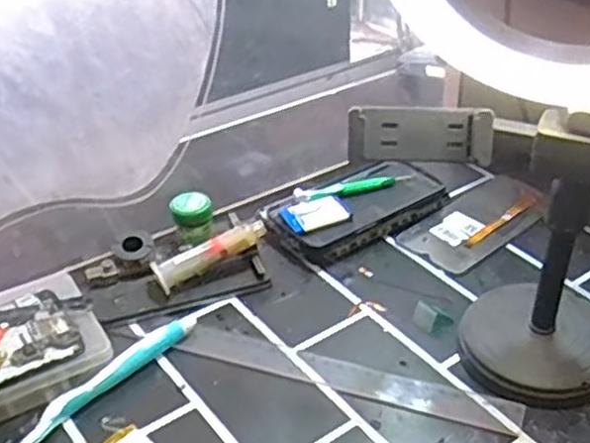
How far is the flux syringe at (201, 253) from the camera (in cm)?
54.3
